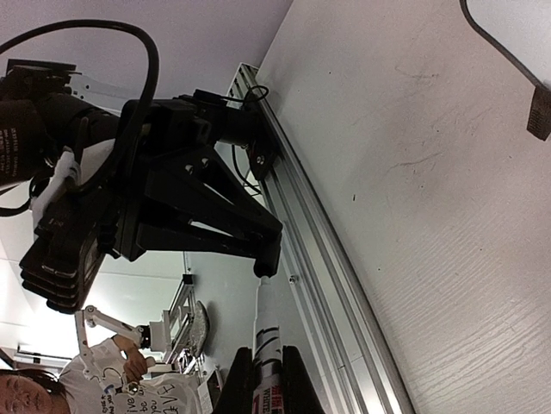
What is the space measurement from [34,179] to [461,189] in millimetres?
305

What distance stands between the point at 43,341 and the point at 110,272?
166.4 centimetres

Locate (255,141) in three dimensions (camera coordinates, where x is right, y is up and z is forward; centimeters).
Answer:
(-2.3, 11.1, 49.2)

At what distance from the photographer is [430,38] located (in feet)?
0.735

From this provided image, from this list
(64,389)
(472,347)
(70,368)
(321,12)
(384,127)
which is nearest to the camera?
(472,347)

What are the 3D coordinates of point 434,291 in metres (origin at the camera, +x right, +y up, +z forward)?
(0.132, -0.066, 0.205)

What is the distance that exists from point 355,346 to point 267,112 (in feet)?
1.282

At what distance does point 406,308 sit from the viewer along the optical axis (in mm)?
225

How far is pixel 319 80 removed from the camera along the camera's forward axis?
0.385 m

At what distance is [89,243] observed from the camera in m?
0.095

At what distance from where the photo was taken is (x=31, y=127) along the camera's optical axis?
134mm

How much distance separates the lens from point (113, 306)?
5.625 ft

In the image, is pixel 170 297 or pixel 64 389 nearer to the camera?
pixel 64 389

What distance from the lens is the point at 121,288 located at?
1.613 m

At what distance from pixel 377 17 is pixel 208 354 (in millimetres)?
701

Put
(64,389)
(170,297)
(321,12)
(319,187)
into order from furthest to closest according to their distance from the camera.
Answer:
(170,297), (64,389), (321,12), (319,187)

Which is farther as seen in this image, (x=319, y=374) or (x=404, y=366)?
(x=319, y=374)

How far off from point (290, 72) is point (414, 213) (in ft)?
1.114

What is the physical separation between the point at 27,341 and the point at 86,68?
2971mm

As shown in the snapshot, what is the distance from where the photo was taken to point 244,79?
59.9cm

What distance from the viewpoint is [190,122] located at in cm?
17.9

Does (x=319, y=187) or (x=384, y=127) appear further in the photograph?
(x=319, y=187)

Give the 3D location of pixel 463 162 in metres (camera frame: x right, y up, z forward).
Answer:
(0.152, 0.035, 0.195)
